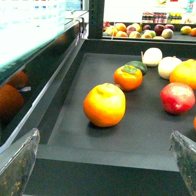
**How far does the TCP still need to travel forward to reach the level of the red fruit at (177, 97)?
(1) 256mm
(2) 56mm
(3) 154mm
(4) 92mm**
(1) 256mm

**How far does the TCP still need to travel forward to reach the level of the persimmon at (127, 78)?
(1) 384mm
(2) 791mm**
(1) 384mm

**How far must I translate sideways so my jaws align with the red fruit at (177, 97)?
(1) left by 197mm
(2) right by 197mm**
(2) right by 197mm

